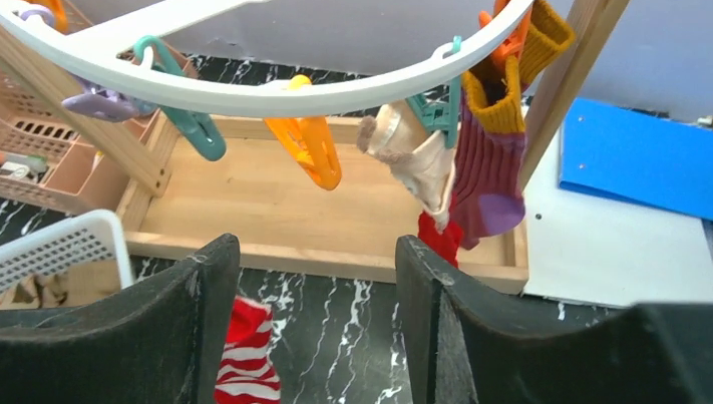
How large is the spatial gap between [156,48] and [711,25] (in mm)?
682

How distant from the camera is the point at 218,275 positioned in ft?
0.40

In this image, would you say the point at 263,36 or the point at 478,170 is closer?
the point at 478,170

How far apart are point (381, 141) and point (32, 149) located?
0.72m

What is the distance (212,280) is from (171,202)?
1.999ft

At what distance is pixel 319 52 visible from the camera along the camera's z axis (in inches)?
30.35

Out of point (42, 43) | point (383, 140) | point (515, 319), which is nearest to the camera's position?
point (515, 319)

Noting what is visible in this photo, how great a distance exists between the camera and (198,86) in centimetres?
16.7

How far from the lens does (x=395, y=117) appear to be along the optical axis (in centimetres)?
26.2

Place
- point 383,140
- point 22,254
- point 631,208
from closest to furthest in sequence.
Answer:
1. point 383,140
2. point 22,254
3. point 631,208

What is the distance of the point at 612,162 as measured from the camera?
0.62 m

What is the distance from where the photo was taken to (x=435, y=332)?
0.313 ft

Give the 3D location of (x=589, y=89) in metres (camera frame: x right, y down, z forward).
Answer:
(0.365, -0.177, 0.691)

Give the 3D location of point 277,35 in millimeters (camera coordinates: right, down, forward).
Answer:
(-141, -297, 761)

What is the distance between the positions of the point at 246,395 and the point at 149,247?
1.062 feet

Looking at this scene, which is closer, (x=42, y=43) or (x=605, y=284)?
(x=42, y=43)

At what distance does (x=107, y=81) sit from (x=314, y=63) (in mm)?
663

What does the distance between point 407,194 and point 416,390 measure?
1.758ft

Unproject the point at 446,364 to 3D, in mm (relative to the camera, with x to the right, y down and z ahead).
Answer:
(18, 32, 86)

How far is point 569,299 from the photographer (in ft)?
1.81

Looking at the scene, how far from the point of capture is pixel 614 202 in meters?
0.61

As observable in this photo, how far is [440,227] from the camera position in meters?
0.30
